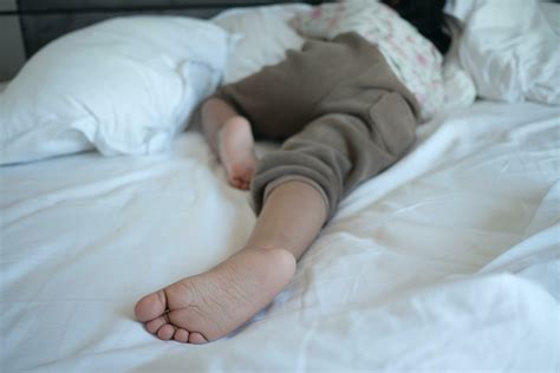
Please tell me the depth of the brown fleece pants at <326, 116> as seen from the camera. -> 46.1 inches
Could you tell me whether the brown fleece pants at <326, 116> would fit into a gap 6.2 inches wide? Write 1 for yes and 0 for no. -> 0
